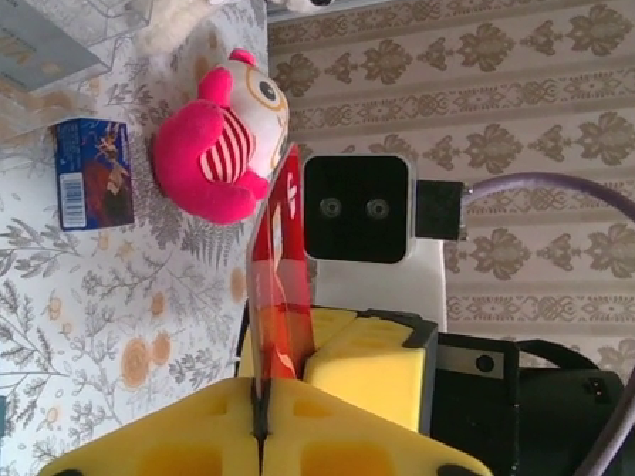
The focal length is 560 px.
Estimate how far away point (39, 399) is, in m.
0.342
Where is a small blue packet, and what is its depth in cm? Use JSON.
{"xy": [94, 172], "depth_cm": 36.4}
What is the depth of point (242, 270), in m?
0.659
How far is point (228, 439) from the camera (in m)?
0.069
